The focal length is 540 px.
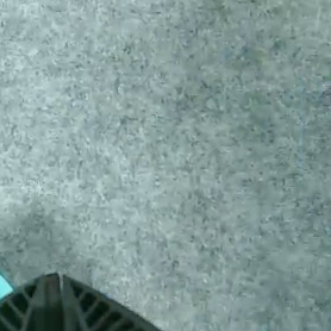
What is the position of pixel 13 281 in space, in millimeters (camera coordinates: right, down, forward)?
(-73, 56, 251)

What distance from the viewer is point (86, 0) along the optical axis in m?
0.26

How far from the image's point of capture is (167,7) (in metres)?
0.26

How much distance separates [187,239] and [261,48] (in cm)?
9.7

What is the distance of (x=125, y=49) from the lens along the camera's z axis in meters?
0.26

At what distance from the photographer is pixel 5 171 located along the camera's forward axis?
253mm

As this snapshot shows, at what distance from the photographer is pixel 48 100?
0.844 feet

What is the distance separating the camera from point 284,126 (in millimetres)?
267

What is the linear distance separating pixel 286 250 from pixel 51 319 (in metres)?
0.17

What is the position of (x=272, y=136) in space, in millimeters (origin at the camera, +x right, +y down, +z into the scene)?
(50, -14, 266)

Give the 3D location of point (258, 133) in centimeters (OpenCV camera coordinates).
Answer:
(4.4, -1.5, 26.6)

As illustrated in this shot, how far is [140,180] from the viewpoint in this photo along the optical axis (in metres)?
0.26

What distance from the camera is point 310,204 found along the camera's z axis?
26.6 centimetres

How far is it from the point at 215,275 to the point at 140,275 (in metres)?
0.04

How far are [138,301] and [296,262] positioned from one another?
77 millimetres

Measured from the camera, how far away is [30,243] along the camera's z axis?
253 mm

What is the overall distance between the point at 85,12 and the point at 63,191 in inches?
3.40
